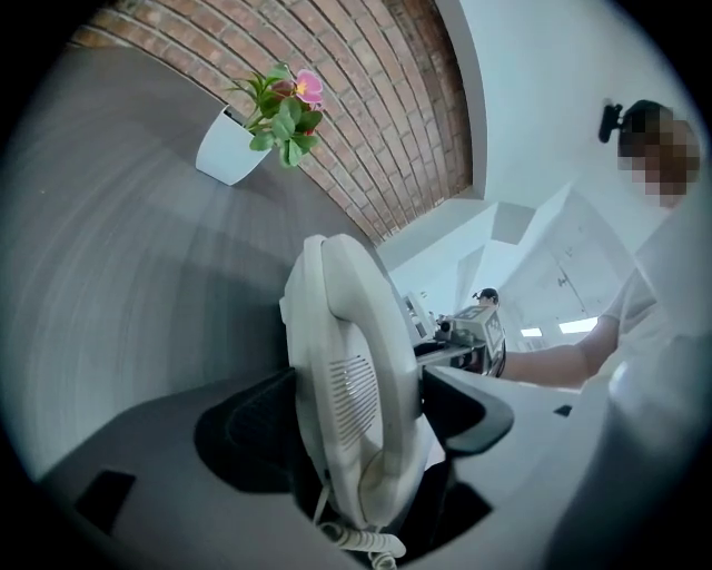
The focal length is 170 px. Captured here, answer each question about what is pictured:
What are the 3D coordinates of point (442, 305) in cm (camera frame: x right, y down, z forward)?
(169.1, 39.7, 310.0)

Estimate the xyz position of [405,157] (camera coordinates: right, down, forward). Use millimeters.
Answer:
(200, -527, 576)

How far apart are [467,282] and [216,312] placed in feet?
8.36

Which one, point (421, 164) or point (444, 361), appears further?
point (421, 164)

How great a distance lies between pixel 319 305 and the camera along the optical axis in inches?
3.71

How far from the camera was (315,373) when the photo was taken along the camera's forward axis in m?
0.08

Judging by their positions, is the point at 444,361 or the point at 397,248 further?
the point at 397,248

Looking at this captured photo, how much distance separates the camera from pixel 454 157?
617 millimetres

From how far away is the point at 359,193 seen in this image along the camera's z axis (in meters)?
0.66

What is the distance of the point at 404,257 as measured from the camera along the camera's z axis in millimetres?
886

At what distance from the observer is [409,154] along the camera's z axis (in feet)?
1.86

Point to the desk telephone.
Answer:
(353,379)

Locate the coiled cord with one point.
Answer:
[367,542]

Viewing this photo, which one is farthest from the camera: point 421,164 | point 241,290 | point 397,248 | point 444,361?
point 397,248

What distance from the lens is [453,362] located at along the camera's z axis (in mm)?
193

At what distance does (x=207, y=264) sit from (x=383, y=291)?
0.13 m

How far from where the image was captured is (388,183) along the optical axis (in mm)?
662

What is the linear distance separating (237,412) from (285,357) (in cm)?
6.9

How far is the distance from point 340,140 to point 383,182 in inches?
10.09
